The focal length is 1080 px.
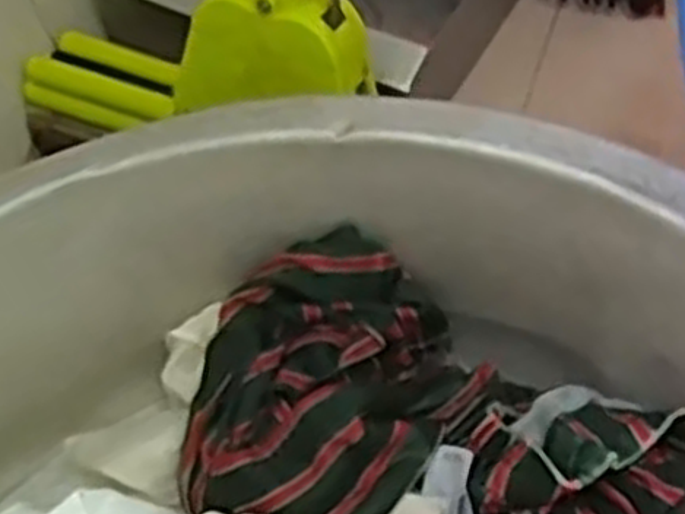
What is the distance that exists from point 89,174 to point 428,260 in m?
0.184

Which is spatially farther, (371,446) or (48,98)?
(48,98)

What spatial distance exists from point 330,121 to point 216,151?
6.0 cm

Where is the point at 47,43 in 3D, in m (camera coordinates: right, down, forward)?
(-0.189, -0.137, 0.728)

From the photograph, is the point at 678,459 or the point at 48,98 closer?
the point at 678,459

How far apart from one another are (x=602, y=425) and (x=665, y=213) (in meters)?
0.115

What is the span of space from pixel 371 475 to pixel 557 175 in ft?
0.579

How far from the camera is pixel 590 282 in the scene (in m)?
0.559

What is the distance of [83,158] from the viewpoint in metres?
0.572

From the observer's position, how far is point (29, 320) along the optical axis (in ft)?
1.974

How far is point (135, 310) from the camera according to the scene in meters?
0.619

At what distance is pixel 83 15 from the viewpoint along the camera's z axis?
768mm

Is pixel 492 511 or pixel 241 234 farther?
pixel 241 234

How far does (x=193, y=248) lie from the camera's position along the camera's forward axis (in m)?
0.603

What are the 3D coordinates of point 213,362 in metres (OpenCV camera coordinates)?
(-0.068, 0.057, 0.585)

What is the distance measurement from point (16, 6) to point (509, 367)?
0.378m

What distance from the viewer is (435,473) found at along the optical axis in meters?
0.558

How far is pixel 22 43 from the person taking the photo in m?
0.711

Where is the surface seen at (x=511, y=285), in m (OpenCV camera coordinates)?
(0.093, 0.016, 0.589)

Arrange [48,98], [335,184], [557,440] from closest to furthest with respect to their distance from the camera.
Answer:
1. [557,440]
2. [335,184]
3. [48,98]

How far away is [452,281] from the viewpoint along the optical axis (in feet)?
1.981

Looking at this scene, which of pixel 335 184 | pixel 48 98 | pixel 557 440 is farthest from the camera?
pixel 48 98

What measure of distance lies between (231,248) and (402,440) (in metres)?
0.143
